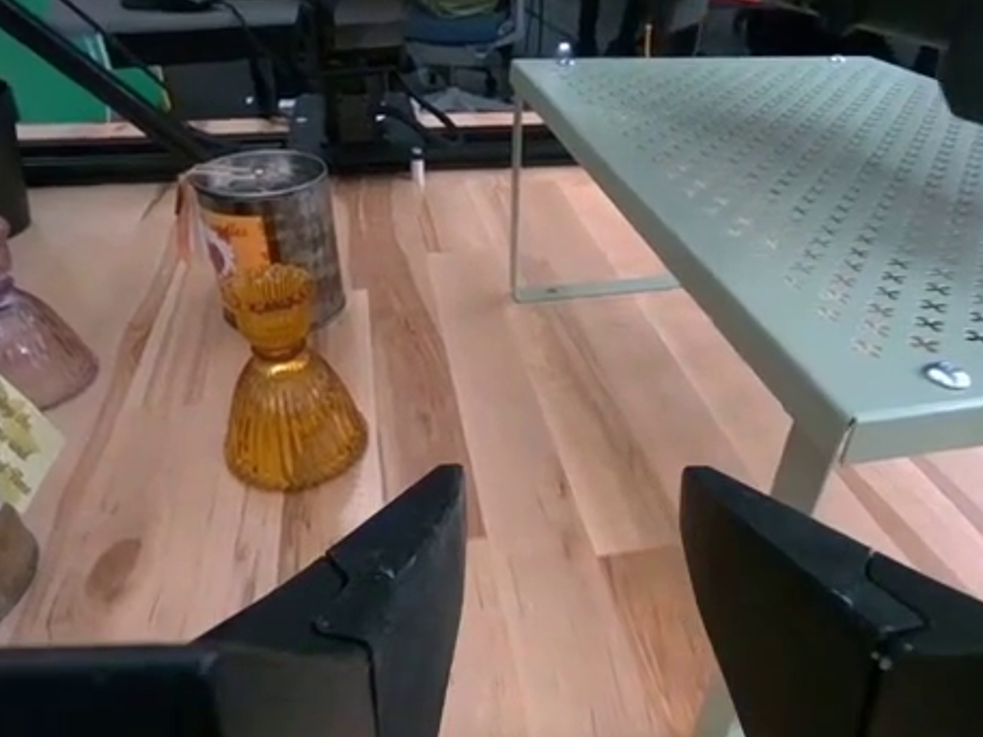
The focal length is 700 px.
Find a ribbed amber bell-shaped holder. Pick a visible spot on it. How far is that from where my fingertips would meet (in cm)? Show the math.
Where the fingertips would meet: pixel (591, 495), depth ≈ 10.9 cm
Ribbed amber bell-shaped holder: pixel (298, 427), depth ≈ 32.3 cm
Forward = object depth - fingertip depth = 32.3 - 10.9 = 21.4 cm
Right of the fingertips ≈ -11.4 cm
Down from the fingertips ≈ 0.5 cm
Straight-line distance = √(forward² + right² + down²) = √(21.4² + (-11.4)² + 0.5²) = 24.3 cm
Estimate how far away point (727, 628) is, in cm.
8.8
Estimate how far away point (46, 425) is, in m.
0.274
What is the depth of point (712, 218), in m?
0.219
